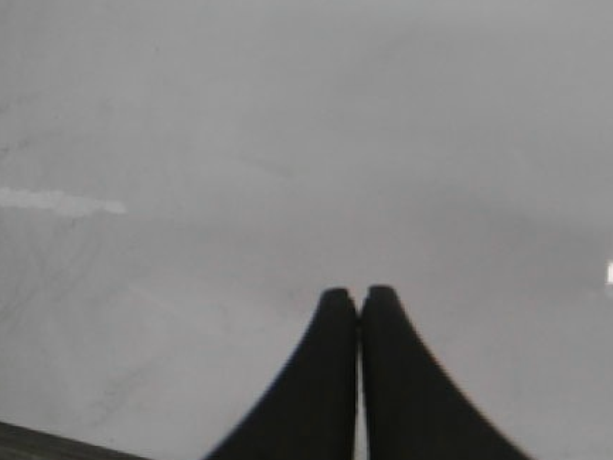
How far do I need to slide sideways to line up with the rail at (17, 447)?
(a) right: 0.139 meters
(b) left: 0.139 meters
b
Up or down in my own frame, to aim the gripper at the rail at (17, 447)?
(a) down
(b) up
a
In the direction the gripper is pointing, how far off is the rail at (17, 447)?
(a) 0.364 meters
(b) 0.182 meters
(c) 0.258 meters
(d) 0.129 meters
d
